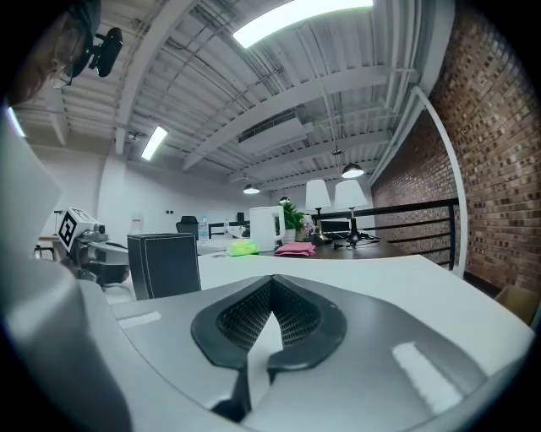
Query: So how far away from us is pixel (188,145) in this picture? Roughly is fine.
Result: About 2.7 m.
Query: So how far away from us is pixel (160,166) in this picture? Roughly is fine.
Result: About 2.7 m.
Query: So how far away from us is pixel (264,96) in this picture? Roughly is fine.
Result: About 1.7 m.
Query: So how far away from us is pixel (265,185) in this picture? Roughly is fine.
Result: About 5.4 m.
Query: So how far away from us is pixel (207,139) in this picture? Roughly is fine.
Result: About 2.5 m.
Query: So how far away from us is pixel (374,134) in this picture? Roughly is fine.
Result: About 2.5 m.
Query: How much distance separates the camera from pixel (282,177)? Roughly is fine.
Result: About 5.3 m.
